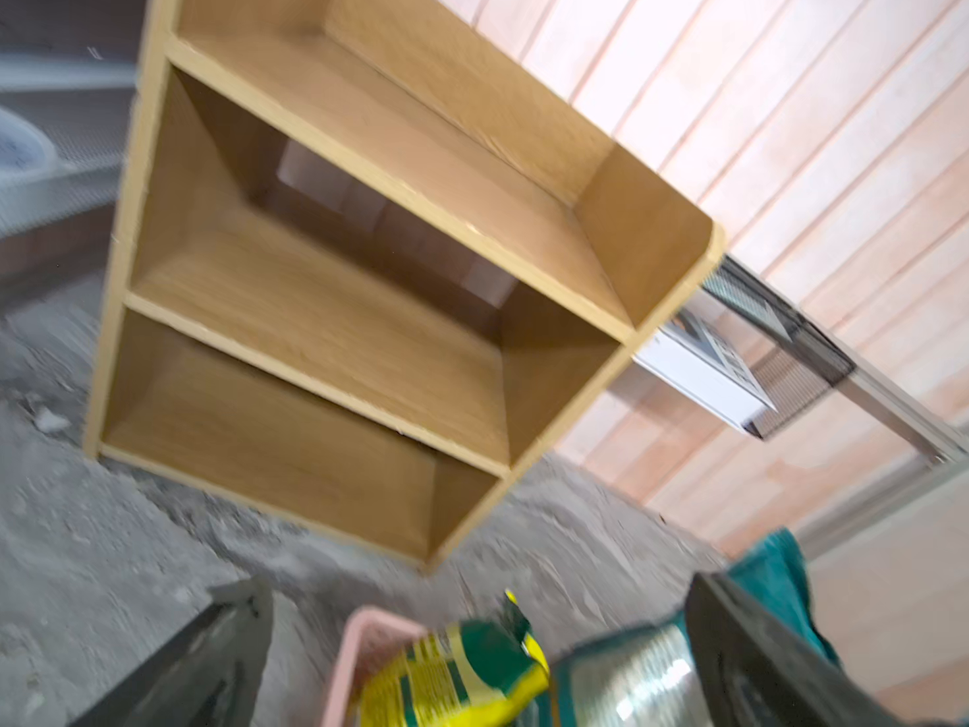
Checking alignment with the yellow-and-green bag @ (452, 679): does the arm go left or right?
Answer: Looks like left.
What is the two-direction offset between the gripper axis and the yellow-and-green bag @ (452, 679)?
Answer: It's 1.7 centimetres left and 21.4 centimetres down.
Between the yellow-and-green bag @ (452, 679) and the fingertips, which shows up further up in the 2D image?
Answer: The fingertips are further up in the 2D image.
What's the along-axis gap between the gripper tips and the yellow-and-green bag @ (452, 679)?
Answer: The yellow-and-green bag @ (452, 679): 9.5 centimetres.
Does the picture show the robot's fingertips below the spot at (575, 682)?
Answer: No.
